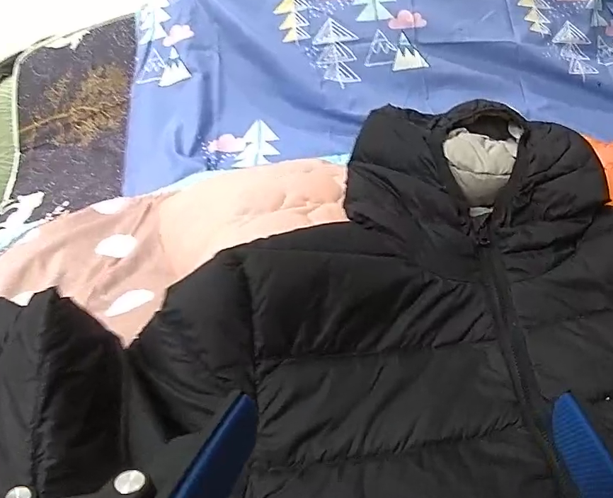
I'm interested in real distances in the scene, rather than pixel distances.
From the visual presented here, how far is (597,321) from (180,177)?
0.79 meters

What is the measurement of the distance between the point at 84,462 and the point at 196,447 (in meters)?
0.16

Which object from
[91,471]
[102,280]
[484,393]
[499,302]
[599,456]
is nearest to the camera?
[599,456]

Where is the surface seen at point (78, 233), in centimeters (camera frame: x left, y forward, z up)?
(37.0, 63.1, 3.0)

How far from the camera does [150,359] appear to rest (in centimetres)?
23.8

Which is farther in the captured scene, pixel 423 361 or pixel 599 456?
pixel 423 361

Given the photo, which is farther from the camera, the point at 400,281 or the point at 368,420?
the point at 400,281

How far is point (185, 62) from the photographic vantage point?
3.064ft

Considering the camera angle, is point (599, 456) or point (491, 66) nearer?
point (599, 456)

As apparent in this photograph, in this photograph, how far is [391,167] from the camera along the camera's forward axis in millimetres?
321

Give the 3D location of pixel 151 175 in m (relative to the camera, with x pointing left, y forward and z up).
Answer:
(0.335, 0.880, 0.157)

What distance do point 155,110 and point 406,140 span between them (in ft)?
2.53

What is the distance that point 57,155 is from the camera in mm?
989

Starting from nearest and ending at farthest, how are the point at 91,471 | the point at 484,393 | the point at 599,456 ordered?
the point at 599,456 < the point at 91,471 < the point at 484,393

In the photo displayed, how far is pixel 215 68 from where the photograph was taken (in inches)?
36.90

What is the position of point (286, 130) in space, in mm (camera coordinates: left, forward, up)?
(51, 934, 259)

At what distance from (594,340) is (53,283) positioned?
2.012ft

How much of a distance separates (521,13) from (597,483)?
1090mm

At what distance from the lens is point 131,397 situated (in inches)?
8.71

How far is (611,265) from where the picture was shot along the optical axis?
10.25 inches

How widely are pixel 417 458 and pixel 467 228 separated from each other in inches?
6.52

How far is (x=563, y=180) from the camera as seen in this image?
28.8cm

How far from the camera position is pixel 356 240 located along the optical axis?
26.5cm
